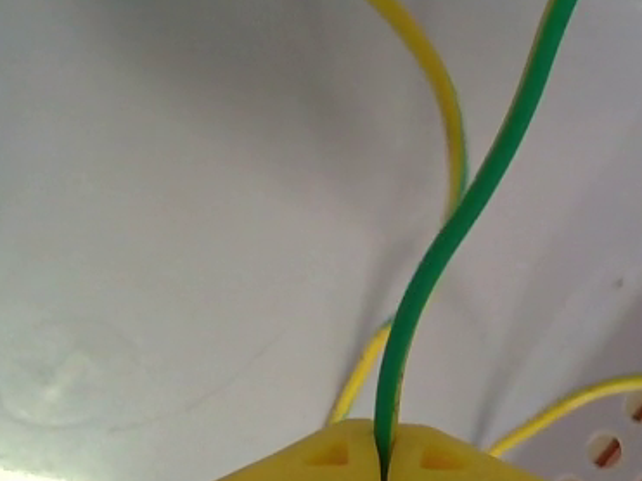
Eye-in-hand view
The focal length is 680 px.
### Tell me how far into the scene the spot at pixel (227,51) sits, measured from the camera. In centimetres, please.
Its depth is about 11.0 centimetres.

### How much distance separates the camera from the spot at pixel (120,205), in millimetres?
About 115 millimetres from the camera.

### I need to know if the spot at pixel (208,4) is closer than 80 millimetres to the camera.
nope

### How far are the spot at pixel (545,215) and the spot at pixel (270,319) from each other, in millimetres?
I'd say 66 millimetres.

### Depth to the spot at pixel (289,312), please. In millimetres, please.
138 millimetres from the camera.

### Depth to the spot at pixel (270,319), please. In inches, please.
I'd say 5.4 inches.

